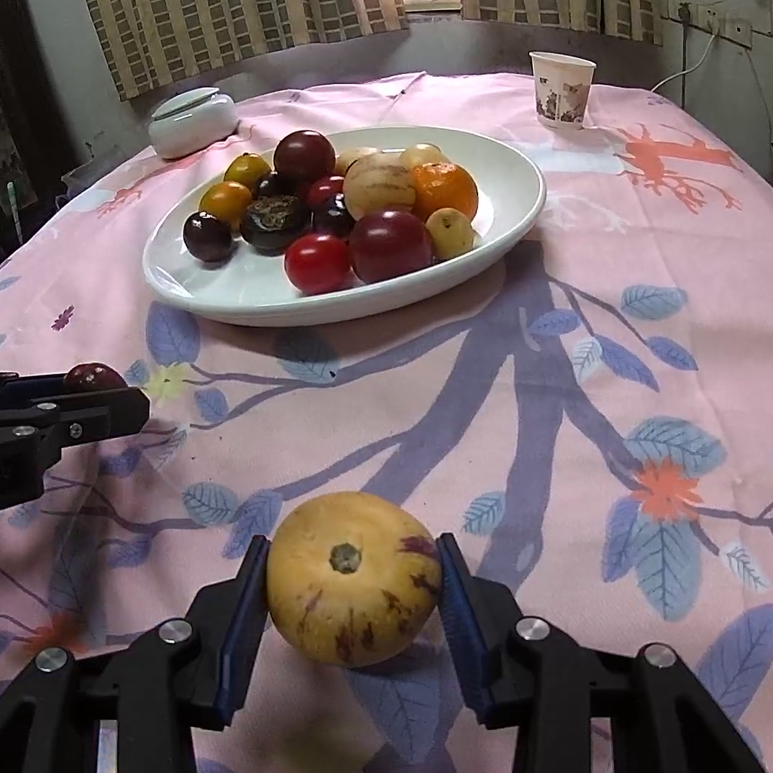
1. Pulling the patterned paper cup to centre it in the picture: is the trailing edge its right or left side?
Right.
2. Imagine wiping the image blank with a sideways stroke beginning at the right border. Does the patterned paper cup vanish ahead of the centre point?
Yes.
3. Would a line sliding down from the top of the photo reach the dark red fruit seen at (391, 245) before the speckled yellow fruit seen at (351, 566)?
Yes.
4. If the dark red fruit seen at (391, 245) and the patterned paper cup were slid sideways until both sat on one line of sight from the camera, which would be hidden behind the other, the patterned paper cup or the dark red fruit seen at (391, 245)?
The patterned paper cup.
